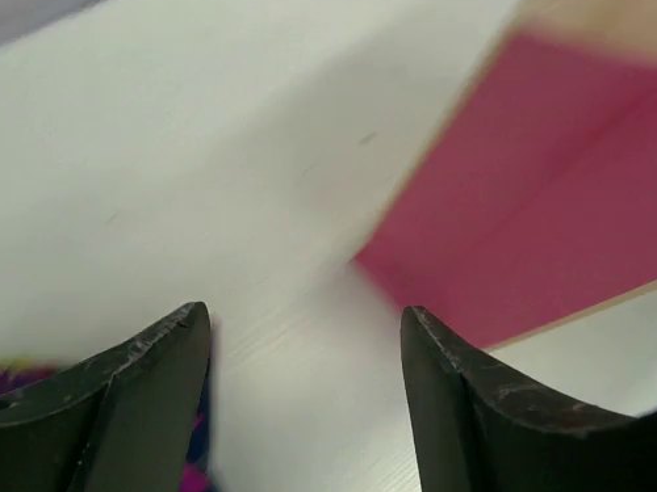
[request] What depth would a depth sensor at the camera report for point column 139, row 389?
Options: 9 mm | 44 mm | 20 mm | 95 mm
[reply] 95 mm
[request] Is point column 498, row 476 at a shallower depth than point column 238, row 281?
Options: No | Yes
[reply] Yes
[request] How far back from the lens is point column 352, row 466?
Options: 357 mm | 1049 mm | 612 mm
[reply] 357 mm
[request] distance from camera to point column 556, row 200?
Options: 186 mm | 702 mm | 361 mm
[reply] 186 mm
